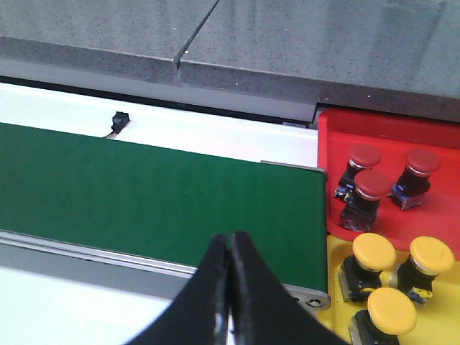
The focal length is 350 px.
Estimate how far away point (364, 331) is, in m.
0.307
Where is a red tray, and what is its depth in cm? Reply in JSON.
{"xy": [395, 134], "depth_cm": 55.7}
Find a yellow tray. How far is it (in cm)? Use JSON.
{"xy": [438, 318], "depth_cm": 35.6}
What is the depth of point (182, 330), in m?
0.064
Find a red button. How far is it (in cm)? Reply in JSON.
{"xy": [364, 154], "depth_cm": 42.0}
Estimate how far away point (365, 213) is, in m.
0.403
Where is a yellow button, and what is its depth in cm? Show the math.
Pixel: (392, 310)
Opposite edges: (369, 311), (415, 311)
Size in pixels = 415 − 369 = 46 px
Actual size ≈ 3.7 cm
Depth = focal length × actual size ÷ size in pixels = 350 × 3.7 ÷ 46 = 28.2 cm
